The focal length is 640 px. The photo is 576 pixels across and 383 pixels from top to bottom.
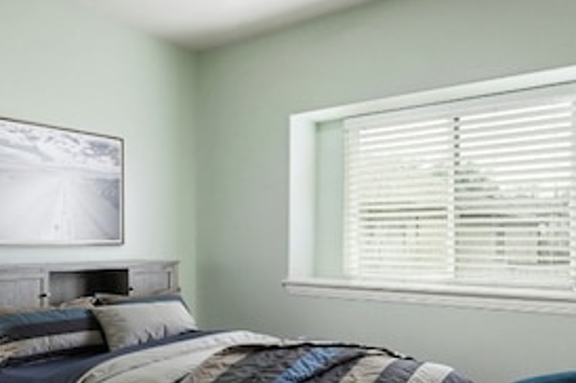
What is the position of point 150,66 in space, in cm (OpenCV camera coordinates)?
(-109, -96, 499)

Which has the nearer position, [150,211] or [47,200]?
[47,200]

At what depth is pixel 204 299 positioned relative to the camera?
5246 millimetres

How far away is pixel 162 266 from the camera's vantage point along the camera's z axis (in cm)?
458

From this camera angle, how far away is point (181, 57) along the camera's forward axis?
17.5ft

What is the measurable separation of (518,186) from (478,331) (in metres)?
0.94

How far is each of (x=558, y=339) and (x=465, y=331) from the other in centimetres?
51

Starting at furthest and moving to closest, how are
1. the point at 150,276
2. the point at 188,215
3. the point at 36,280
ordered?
the point at 188,215 → the point at 150,276 → the point at 36,280

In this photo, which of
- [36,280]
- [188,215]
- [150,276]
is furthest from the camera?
[188,215]

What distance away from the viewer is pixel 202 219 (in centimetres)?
533

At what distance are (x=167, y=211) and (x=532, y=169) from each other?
2.60 m

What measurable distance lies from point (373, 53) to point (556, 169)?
1.36 meters

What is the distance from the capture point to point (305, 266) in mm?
5007

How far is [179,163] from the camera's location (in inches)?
206

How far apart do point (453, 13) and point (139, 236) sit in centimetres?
260

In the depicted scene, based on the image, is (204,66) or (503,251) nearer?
(503,251)

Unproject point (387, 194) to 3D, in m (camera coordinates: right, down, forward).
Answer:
(0.69, 0.04, 4.76)

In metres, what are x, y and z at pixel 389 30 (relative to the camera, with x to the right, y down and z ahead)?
(0.63, -1.03, 4.46)

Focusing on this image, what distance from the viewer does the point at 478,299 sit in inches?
159

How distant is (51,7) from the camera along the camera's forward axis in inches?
166

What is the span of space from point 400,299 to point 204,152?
204cm

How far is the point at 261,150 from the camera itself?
501cm

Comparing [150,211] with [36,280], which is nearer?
[36,280]
